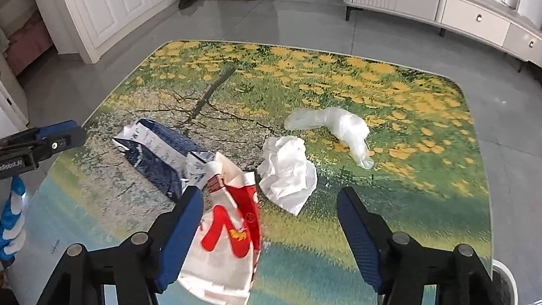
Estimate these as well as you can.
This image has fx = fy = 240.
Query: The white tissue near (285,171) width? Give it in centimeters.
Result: I'd put it at 6.1 cm.
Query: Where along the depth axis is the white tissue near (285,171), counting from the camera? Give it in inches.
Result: The depth is 8.6 in.
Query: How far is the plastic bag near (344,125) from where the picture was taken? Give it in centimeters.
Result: 24.0 cm from the camera.
